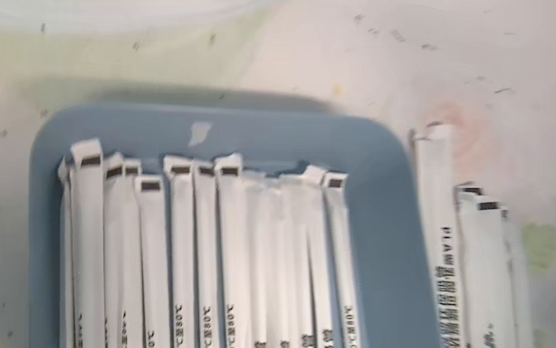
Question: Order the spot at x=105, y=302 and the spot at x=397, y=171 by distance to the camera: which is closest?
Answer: the spot at x=105, y=302

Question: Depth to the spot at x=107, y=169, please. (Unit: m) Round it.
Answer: 0.18 m

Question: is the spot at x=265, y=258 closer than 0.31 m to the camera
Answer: yep

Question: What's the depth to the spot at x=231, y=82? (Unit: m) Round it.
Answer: 0.24 m

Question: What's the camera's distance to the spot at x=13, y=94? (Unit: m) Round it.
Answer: 0.18 m

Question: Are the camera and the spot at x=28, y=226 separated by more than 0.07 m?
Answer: yep

